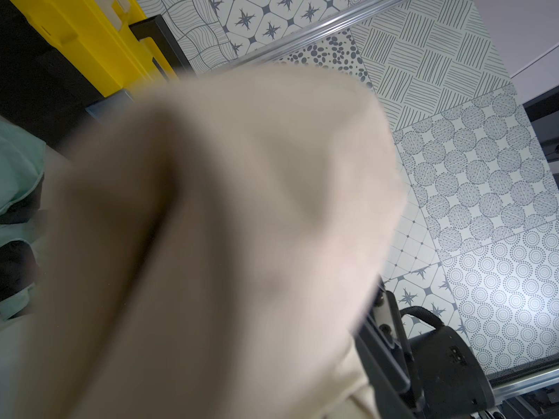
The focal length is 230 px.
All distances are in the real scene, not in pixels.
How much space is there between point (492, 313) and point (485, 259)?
0.445 ft

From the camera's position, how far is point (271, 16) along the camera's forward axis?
0.589 meters

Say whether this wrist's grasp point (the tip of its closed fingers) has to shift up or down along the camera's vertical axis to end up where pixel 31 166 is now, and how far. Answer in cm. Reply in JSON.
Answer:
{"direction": "up", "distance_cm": 8.8}

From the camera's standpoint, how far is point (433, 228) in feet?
2.009

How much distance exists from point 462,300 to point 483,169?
13.18 inches

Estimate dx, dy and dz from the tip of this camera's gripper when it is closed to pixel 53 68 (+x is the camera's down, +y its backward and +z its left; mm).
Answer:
(-192, -174, 251)

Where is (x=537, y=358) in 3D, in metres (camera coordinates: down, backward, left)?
(0.366, -0.577, -0.677)

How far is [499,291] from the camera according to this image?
1.921ft

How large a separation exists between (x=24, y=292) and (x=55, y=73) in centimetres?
21.8

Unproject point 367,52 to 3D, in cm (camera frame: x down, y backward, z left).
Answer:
(-42.6, -65.4, -25.6)

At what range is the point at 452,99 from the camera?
0.607 metres

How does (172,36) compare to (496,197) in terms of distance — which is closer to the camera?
(172,36)

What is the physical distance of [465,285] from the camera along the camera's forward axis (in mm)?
599

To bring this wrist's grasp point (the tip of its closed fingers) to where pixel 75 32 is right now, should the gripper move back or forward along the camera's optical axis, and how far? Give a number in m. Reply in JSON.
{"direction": "forward", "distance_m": 0.157}

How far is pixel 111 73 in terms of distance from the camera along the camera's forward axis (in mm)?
286

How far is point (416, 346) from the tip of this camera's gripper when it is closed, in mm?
163

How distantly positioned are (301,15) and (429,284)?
2.495 ft

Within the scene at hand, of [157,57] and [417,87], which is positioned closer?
[157,57]

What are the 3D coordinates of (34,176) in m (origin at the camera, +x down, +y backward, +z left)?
(-0.030, -0.242, 0.235)

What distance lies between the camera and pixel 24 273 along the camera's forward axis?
249 millimetres

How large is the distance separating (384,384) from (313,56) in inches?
30.75

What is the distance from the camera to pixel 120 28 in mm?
294

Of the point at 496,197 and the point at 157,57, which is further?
the point at 496,197

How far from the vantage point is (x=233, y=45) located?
0.641 m

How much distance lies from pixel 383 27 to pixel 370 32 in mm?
38
